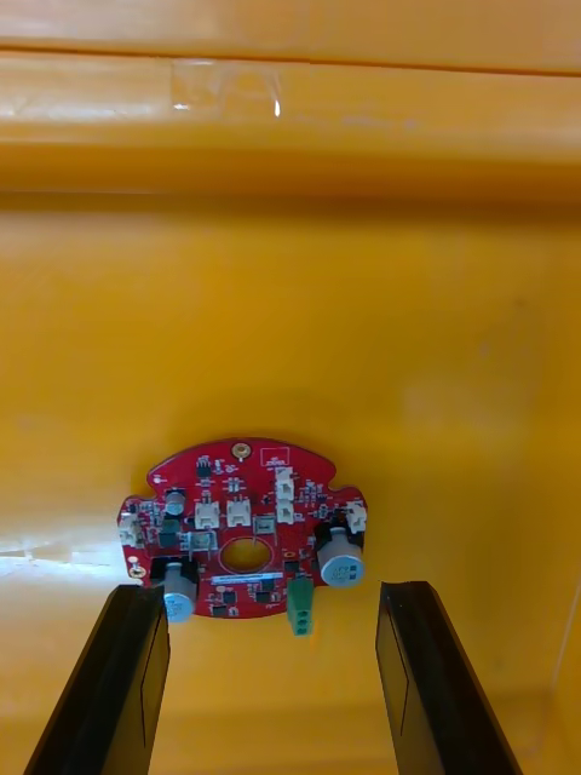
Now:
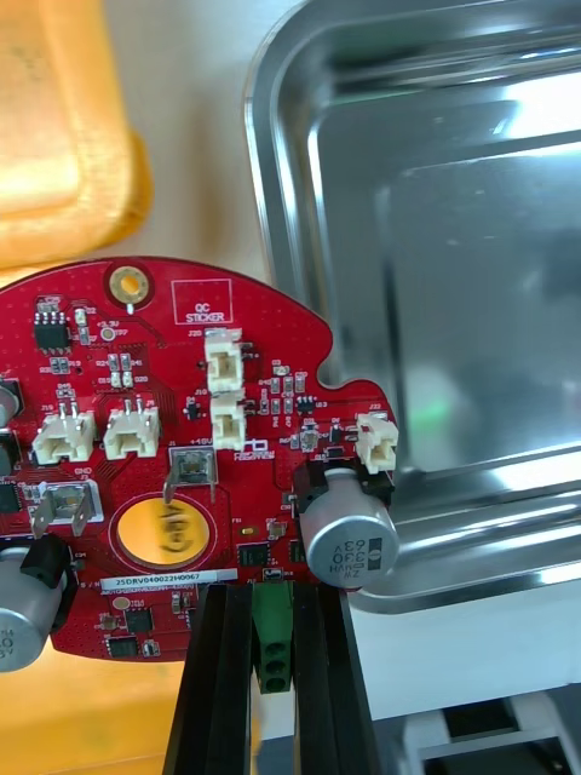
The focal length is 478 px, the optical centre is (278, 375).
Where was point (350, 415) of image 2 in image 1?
moved
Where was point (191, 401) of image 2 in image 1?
moved
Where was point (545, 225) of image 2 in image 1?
out of view
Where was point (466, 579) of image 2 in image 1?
out of view
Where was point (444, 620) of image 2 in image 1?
out of view
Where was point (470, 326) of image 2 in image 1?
out of view
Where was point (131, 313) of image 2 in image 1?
moved
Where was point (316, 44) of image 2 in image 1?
out of view
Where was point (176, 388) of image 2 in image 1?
moved
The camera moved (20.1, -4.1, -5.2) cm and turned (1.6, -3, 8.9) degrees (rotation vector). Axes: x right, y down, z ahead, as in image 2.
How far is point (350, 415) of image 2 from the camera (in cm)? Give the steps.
In image 1: it moved, so can't triangulate
Depth by eye ≈ 9.7 cm
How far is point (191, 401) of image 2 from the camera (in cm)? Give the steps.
In image 1: it moved, so can't triangulate
Depth by eye ≈ 9.3 cm
